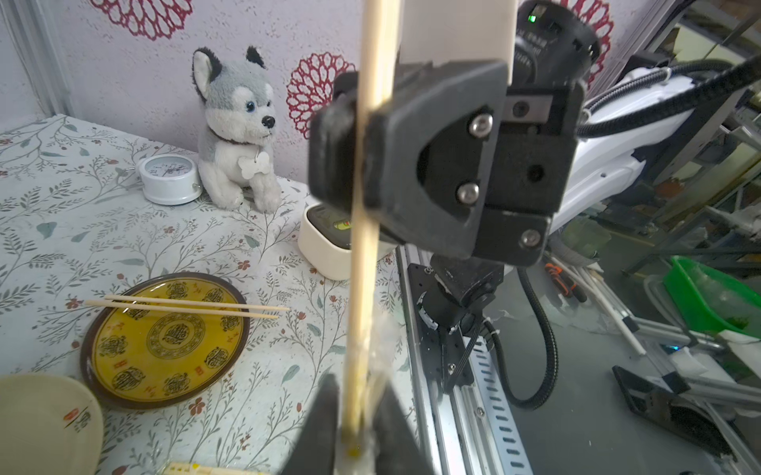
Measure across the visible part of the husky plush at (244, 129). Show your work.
Actual span ≈ 12.9 cm
Endpoints: (199, 133), (275, 127)
Apparent span = √((275 − 199)² + (133 − 127)²) = 76 px
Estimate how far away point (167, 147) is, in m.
0.558
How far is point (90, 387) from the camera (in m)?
0.249
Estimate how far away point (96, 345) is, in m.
0.273
